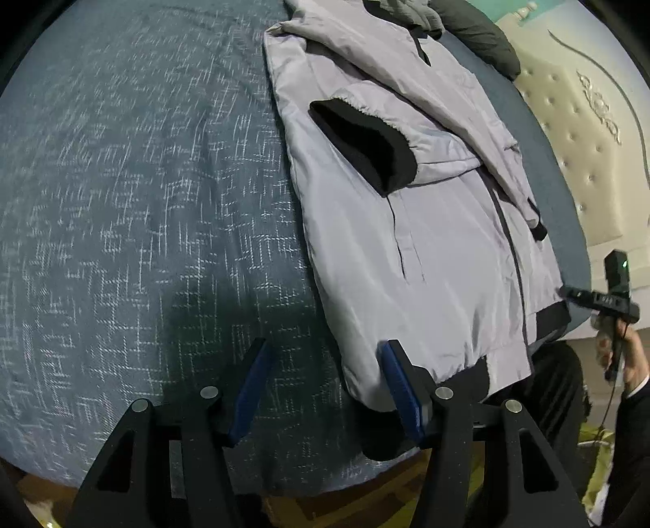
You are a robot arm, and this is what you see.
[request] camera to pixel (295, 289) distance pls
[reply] 14.0 cm
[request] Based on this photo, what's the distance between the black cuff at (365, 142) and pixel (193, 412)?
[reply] 19.1 cm
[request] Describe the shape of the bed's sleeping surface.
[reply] flat and broad
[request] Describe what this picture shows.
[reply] A pale grey jacket with black trim lies on a bed with a dark blue-grey patterned cover, with black gripper jaws in the foreground and a person's hand holding a black device at the right.
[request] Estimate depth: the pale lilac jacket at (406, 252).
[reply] 17.0 cm
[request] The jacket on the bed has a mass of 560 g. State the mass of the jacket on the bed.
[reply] The jacket has a mass of 560 g.
